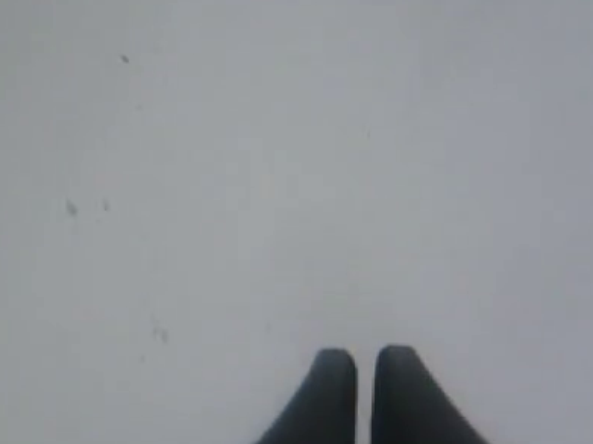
At what distance from the camera does point [111, 364] appear?
a) 62.7 cm
b) 14.6 cm
c) 30.2 cm
Answer: a
From the camera, how far is point [105, 305]?
a) 42.2 cm
b) 61.6 cm
c) 89.8 cm
d) 131.1 cm
Answer: b
What is the depth value of point [50, 205]?
a) 116.0 cm
b) 60.0 cm
Answer: b
